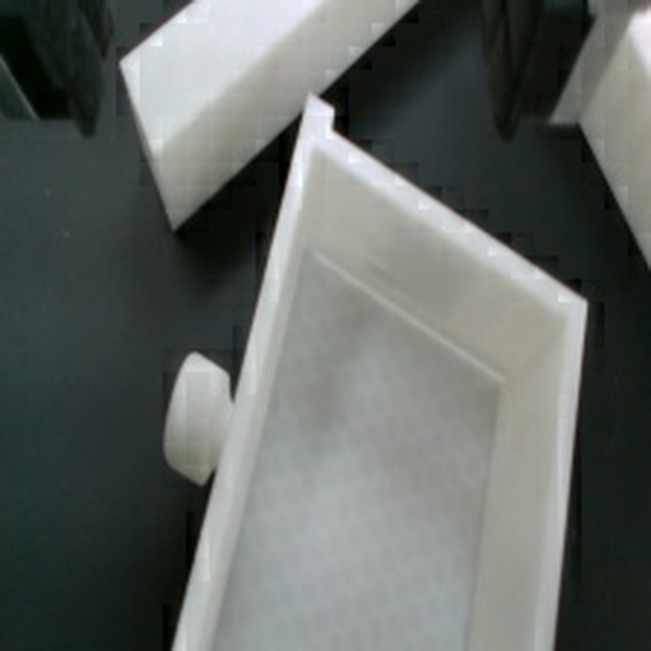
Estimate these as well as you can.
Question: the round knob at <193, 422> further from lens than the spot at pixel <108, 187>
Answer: no

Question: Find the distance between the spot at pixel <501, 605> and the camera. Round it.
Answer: 13 centimetres

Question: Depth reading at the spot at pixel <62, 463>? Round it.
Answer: 15 centimetres

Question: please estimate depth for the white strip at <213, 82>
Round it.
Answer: 14 centimetres

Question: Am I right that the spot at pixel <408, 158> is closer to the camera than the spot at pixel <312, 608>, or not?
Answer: no

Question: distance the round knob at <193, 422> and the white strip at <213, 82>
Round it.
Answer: 6 centimetres

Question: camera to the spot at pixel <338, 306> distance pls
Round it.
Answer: 17 centimetres

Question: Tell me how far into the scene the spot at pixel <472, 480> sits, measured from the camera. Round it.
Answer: 16 centimetres

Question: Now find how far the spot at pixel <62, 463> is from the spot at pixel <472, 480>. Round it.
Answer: 14 centimetres

